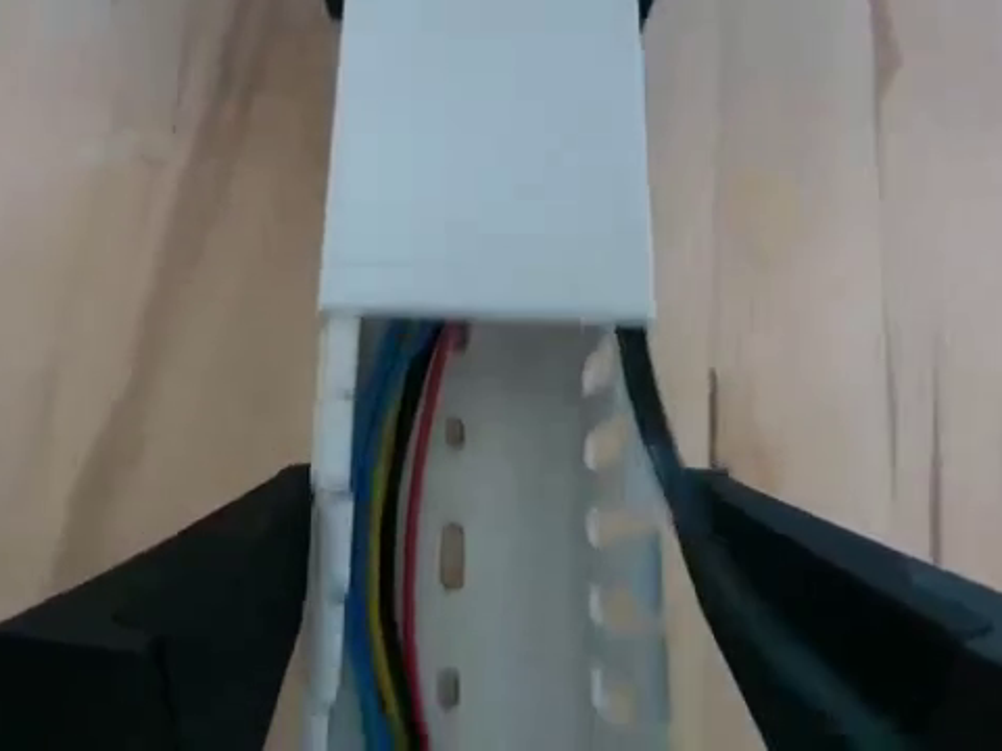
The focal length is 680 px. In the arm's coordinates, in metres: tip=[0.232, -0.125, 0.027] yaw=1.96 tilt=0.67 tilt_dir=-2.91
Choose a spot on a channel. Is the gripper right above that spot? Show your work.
Channel: at (472, 564)
Spot straight below the gripper: (452, 519)
Error right in the image: about 0.004 m
Error up in the image: about -0.009 m
Image right, in the arm's axes = (cos(yaw), sin(yaw)) = (cos(1.96), sin(1.96)) = (-0.379, 0.925)
Image up, in the arm's axes = (-sin(yaw), cos(yaw)) = (-0.925, -0.379)
Move = error right * image right + error up * image up = 0.004 * (-0.379, 0.925) + (-0.009) * (-0.925, -0.379) = (0.007, 0.007) m
Goal = tip + move = (0.232, -0.125) + (0.007, 0.007) = (0.239, -0.118) m
Distance to move = sqrt(0.007^2 + 0.007^2) = 0.010 m
Lined up (within 0.02 m)? 0.010 < 0.02, so yes
